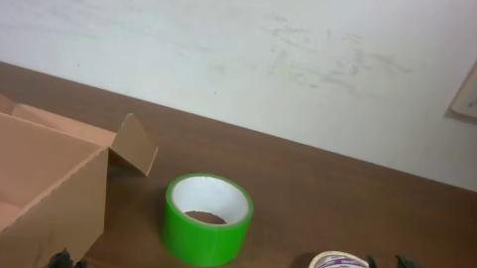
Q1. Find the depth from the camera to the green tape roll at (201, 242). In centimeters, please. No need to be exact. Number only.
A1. 29

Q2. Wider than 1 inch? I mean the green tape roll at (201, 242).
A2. yep

